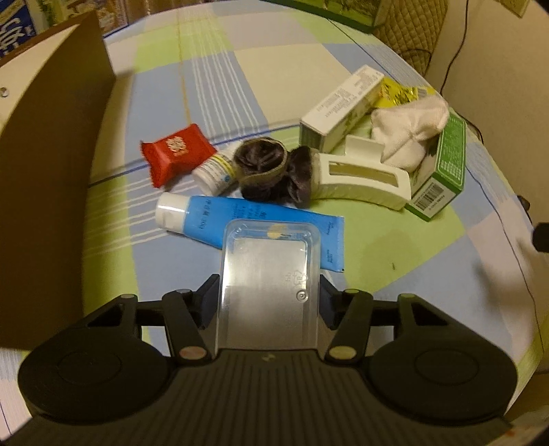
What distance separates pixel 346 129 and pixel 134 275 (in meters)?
0.226

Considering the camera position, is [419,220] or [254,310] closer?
[254,310]

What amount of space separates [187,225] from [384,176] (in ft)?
0.530

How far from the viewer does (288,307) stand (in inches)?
4.88

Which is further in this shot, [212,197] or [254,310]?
[212,197]

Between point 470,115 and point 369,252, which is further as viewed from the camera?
point 470,115

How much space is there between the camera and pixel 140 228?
18.6cm

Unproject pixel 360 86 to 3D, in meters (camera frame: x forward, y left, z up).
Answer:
(0.217, -0.091, 0.130)

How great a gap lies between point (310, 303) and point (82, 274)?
0.176m

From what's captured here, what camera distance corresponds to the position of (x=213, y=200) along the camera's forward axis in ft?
0.574

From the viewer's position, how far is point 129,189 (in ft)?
0.657

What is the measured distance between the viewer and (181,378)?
49 millimetres

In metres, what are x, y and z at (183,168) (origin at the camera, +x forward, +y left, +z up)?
(0.204, 0.071, 0.041)

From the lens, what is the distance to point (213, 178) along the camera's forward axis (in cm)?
18.4

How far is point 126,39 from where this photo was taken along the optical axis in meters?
0.331

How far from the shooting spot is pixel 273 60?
11.84 inches

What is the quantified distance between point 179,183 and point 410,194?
0.632ft

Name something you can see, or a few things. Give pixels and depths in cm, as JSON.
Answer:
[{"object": "green box", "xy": [442, 168], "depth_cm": 16.3}, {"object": "dark scrunchie", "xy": [274, 168], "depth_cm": 16.0}, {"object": "white cloth", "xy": [408, 130], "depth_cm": 18.9}, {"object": "open brown box", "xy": [51, 164], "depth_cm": 13.5}, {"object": "white carton", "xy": [342, 109], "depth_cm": 20.4}, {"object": "small white bottle", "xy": [216, 168], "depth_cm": 18.5}]
